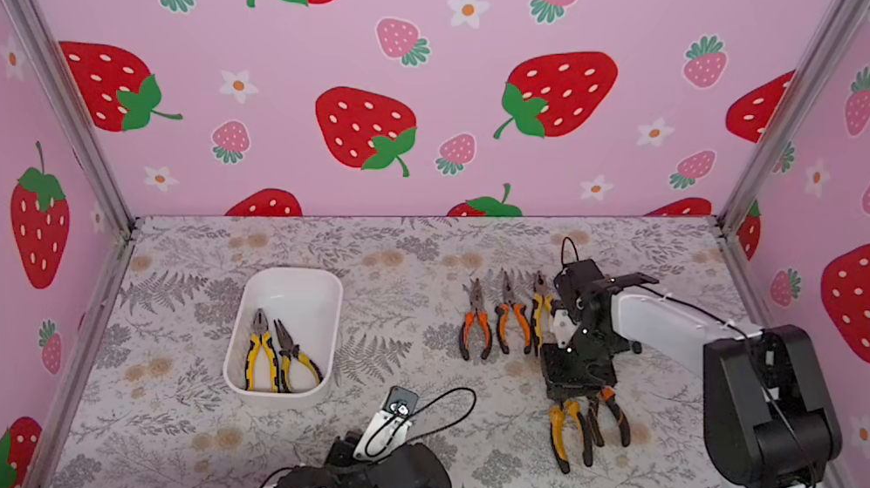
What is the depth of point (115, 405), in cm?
98.2
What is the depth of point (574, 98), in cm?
106.9
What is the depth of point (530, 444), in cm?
94.3
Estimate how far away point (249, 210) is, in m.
1.261
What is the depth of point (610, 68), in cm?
102.8
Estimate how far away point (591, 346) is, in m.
0.831
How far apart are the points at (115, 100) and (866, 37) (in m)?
1.163
